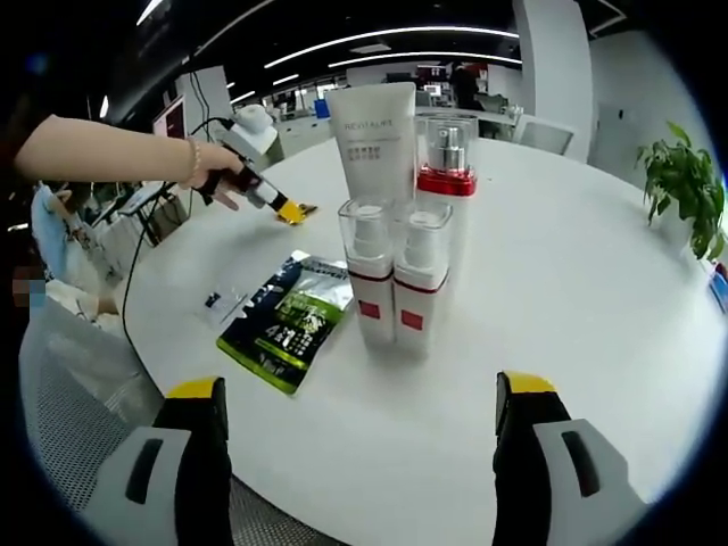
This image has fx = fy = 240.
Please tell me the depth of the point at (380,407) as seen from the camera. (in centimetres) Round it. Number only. 16
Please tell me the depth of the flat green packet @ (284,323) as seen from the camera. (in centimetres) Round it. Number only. 23
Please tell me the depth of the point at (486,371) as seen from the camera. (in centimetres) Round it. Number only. 16
